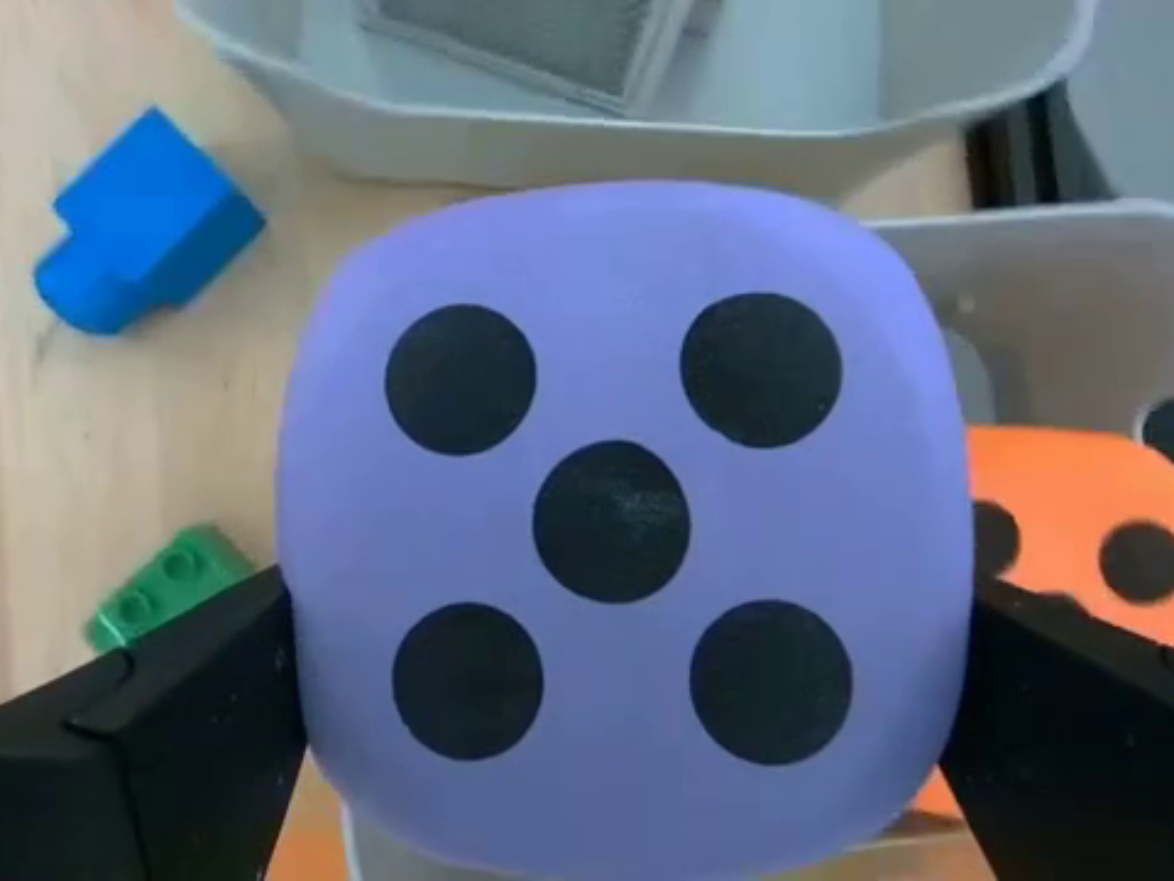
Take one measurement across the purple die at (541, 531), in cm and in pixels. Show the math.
Physical size ≈ 7.4 cm
Edge pixels: (280, 531), (969, 531)
Apparent size = 969 − 280 = 689 px
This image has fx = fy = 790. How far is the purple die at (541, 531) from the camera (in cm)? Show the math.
Distance from the camera = focal length × physical size / apparent size = 790 × 7.4 / 689 = 8.5 cm
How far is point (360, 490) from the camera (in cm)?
8.5
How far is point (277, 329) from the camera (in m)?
0.233
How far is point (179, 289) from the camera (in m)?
0.222
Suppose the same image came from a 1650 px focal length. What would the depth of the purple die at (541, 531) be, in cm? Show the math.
Distance from the camera = focal length × physical size / apparent size = 1650 × 7.4 / 689 = 17.7 cm
